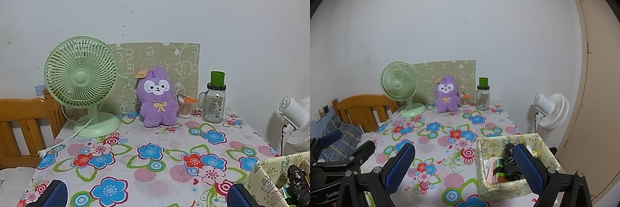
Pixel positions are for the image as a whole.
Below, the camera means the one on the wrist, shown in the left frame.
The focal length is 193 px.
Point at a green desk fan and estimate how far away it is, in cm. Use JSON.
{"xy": [84, 83], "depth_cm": 50.8}
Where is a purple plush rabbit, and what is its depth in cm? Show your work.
Position in the image: (156, 102)
Edges: (140, 100), (174, 94)
Apparent span = √((174 − 140)² + (100 − 94)²) = 35 px
Physical span ≈ 12.6 cm
Distance from the camera = focal length × physical span / apparent span = 193 × 12.6 / 35 = 69.5 cm
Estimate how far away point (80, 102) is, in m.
0.546
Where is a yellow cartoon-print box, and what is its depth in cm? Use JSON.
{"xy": [269, 187], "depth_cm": 26.6}
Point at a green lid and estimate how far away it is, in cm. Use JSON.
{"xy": [217, 78], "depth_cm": 63.9}
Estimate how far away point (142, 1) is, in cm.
61.7
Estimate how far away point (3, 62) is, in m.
0.640
